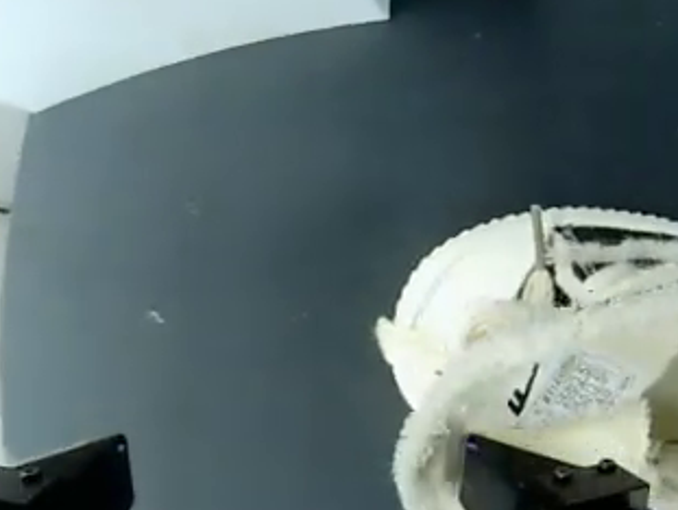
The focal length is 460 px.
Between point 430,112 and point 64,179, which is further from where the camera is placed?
point 64,179

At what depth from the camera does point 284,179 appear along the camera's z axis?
9.74 inches

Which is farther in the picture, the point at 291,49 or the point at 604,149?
the point at 291,49

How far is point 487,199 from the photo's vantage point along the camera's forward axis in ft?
0.660

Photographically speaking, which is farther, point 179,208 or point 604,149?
point 179,208

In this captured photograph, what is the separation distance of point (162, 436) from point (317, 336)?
13.7cm

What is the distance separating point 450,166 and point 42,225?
1.156ft

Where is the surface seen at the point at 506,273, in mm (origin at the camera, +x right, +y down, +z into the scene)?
(57, 6, 148)

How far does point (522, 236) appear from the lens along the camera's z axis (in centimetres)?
15.0

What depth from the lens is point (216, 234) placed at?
0.264 meters

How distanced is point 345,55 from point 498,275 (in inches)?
6.06

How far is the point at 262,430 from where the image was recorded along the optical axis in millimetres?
238

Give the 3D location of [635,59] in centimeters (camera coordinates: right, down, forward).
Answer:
(14.3, -9.4, 17.3)

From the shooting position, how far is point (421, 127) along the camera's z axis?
0.712 ft

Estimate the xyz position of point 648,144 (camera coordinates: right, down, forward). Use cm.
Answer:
(14.0, -5.1, 17.0)

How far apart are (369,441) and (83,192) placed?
0.288 metres

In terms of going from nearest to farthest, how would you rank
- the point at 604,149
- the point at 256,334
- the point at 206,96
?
the point at 604,149
the point at 256,334
the point at 206,96

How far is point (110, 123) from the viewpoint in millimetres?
322

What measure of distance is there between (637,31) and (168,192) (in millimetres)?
290

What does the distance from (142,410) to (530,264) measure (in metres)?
0.260

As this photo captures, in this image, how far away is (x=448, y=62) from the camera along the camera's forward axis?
0.214m

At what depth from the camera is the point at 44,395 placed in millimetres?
340

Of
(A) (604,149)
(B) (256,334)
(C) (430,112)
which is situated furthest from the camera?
(B) (256,334)
